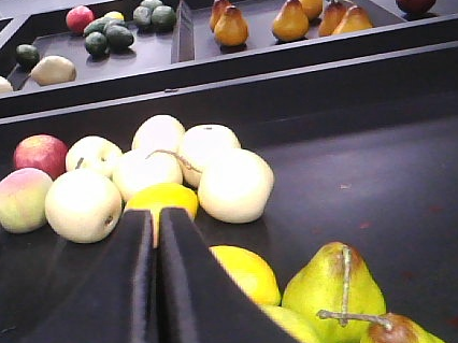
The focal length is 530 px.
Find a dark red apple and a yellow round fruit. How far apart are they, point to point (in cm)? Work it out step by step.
Dark red apple: at (81, 15), depth ≈ 149.3 cm
Yellow round fruit: at (251, 271), depth ≈ 43.8 cm
Offset across the image ≈ 49.5 cm
Depth offset = 149.3 - 43.8 = 105.5 cm
Distance = √(offset across the image² + depth offset²) = √(49.5² + 105.5²) = 116.5 cm
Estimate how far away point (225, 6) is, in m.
1.213
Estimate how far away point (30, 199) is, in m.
0.634
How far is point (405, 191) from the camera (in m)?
0.588
